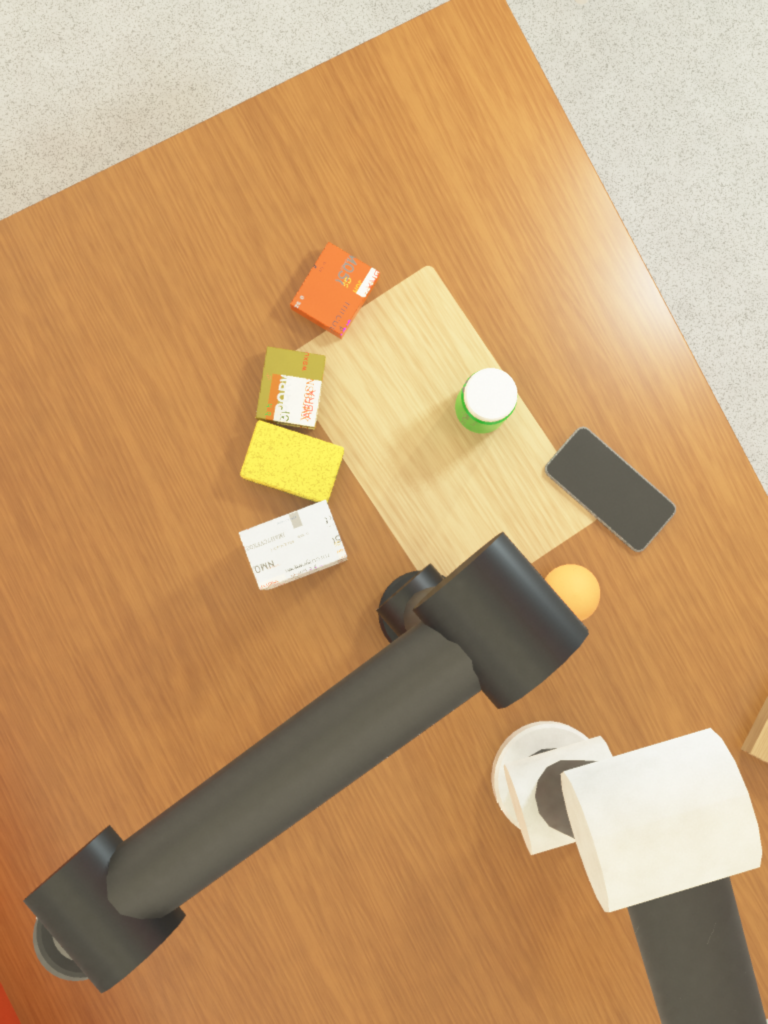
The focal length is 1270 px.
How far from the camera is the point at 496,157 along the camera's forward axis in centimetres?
151.3

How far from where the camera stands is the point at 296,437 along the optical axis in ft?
4.765

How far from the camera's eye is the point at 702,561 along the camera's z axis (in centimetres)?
149.1

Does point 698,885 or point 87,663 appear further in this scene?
point 87,663

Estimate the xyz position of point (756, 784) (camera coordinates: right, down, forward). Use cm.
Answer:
(43.3, 31.7, 147.7)

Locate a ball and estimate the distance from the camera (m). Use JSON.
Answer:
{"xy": [576, 588], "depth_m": 1.419}

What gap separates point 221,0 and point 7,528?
1266mm

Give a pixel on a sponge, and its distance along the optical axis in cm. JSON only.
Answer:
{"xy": [292, 462], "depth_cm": 145.1}

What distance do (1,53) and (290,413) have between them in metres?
1.231

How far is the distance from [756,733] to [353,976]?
1.767 feet

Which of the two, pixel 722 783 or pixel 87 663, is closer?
pixel 722 783

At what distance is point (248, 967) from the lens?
4.753ft

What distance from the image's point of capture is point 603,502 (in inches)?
58.40

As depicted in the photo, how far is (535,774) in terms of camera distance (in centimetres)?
130.9

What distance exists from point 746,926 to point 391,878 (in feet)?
1.359

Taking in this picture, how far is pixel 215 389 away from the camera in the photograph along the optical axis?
1487 mm

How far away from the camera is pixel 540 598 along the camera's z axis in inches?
30.54

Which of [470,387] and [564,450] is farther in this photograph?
[564,450]

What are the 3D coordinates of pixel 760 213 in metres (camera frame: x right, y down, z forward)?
(0.683, -0.542, 2.305)
